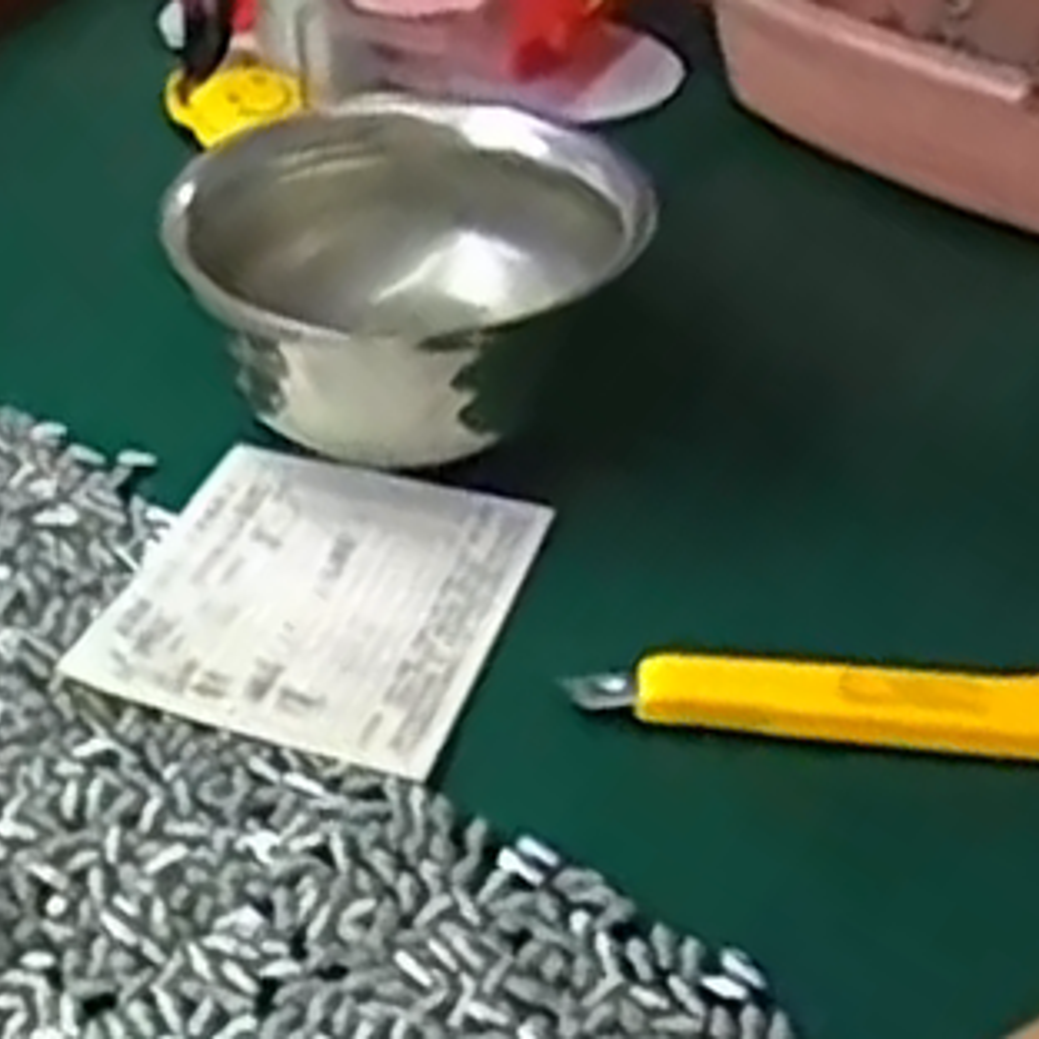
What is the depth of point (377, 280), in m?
0.509
